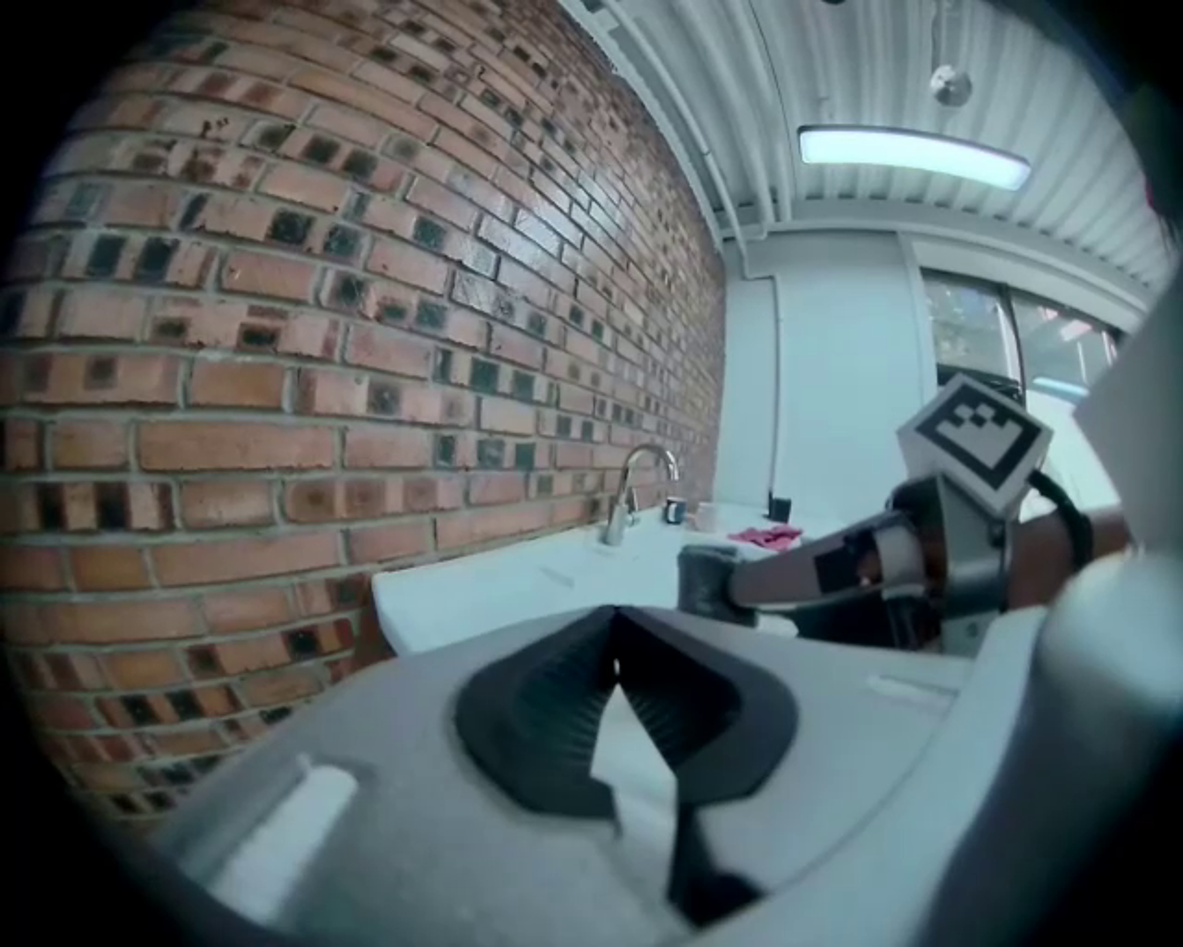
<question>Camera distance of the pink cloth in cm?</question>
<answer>77.5 cm</answer>
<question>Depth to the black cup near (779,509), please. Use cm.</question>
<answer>124.1 cm</answer>
